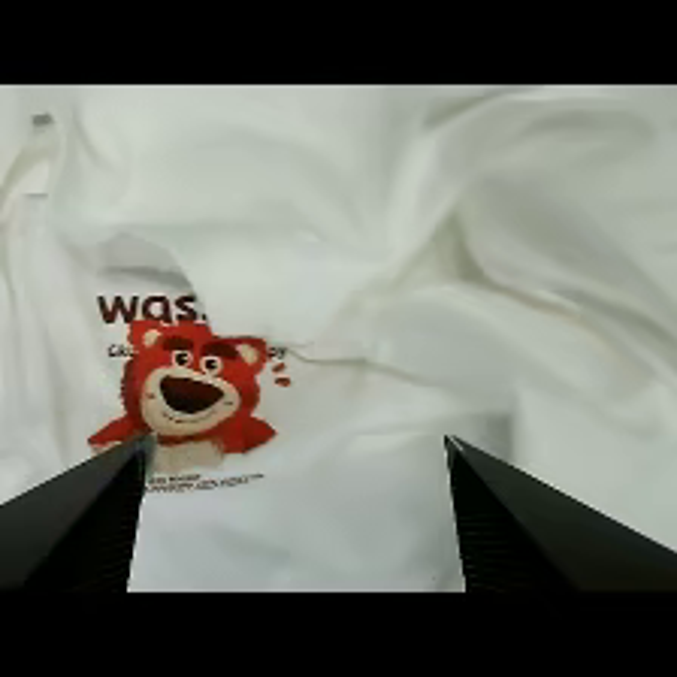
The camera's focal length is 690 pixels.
Along the viewing direction, how far away is point (448,430), in cm? Leave out the unit. 26.4
